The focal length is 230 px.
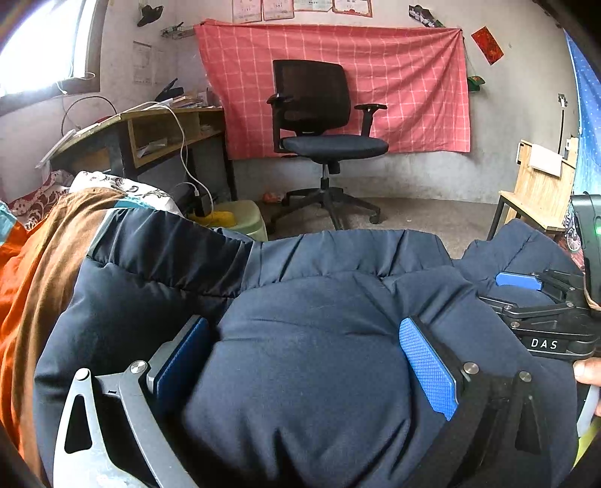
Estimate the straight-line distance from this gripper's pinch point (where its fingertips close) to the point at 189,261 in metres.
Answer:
0.078

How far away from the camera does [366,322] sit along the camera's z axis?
0.110m

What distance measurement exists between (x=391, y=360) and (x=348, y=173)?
5.247ft

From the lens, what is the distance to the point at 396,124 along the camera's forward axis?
4.251 feet

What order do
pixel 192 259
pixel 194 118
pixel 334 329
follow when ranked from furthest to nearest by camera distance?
pixel 194 118, pixel 192 259, pixel 334 329

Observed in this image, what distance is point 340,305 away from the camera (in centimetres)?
11.7

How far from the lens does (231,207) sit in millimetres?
774

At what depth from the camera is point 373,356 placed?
0.307ft

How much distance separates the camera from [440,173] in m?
1.519

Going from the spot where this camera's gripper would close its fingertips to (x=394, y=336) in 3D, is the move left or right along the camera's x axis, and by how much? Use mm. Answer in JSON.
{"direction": "right", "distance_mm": 49}

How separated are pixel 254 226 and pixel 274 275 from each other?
56.5 cm

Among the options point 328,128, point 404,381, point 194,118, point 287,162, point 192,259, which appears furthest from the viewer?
point 287,162

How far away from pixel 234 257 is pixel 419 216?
1.544 metres

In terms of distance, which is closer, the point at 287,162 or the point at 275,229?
the point at 275,229

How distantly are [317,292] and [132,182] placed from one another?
448 mm

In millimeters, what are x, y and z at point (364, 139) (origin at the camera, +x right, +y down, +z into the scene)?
(321, -573, 1042)

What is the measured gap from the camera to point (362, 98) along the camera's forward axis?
1.201 metres

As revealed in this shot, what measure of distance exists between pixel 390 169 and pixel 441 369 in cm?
170.6

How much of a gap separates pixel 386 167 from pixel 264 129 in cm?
89.1

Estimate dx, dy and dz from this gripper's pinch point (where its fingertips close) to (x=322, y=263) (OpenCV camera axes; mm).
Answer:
(13, -28, 12)

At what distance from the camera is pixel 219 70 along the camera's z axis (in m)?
0.993

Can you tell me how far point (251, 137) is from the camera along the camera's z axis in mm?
1288

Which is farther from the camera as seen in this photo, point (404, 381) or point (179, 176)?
point (179, 176)

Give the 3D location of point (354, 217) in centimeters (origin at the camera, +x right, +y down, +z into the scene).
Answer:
(32.4, -21.6, 138.9)

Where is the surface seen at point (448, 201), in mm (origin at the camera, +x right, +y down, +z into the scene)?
(1241, -432, 1629)

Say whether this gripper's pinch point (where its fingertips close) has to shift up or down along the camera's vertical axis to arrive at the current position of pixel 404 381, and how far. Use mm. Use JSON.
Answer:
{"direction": "down", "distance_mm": 20}

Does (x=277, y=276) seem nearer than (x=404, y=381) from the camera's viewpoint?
No
